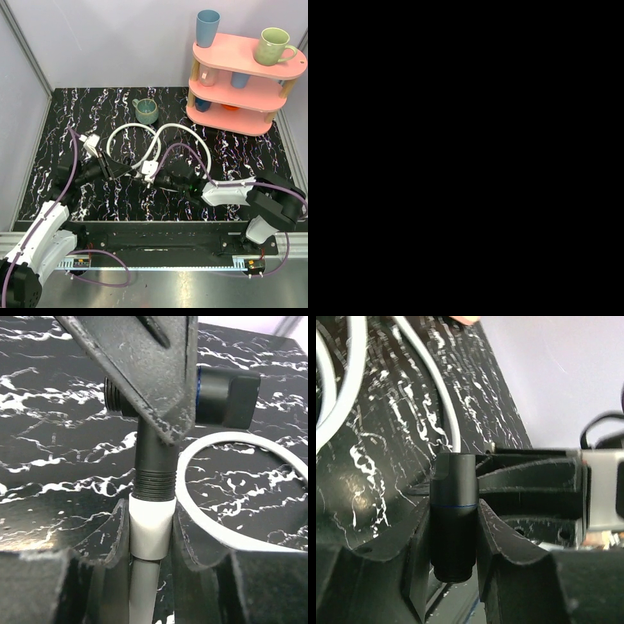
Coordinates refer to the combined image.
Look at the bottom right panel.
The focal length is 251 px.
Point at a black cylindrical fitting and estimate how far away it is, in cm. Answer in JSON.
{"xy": [454, 502], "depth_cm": 11.7}
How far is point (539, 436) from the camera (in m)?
0.82
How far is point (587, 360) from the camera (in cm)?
67.5
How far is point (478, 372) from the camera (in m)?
0.63
